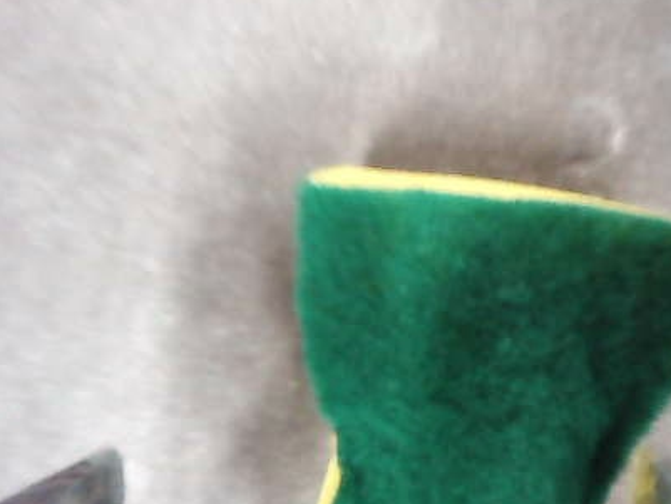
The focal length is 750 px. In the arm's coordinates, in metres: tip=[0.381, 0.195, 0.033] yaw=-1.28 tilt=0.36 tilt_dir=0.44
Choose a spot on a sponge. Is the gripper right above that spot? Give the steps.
Sponge: at (494, 427)
Spot straight below the gripper: (380, 468)
Error right in the picture ≈ 0.019 m
Error up in the picture ≈ 0.010 m
Picture right, in the arm's axes = (cos(yaw), sin(yaw)) = (cos(-1.28), sin(-1.28)) = (0.287, -0.958)
Picture up, in the arm's axes = (-sin(yaw), cos(yaw)) = (0.958, 0.287)
Move = error right × picture right + error up × picture up = 0.019 × (0.287, -0.958) + 0.010 × (0.958, 0.287) = (0.015, -0.015) m
New position = tip + move = (0.381, 0.195) + (0.015, -0.015) = (0.396, 0.180) m
Length of the move = √(0.015² + (-0.015)²) = 0.021 m
Lined up (within 0.02 m)? 0.021 ≥ 0.02, so no
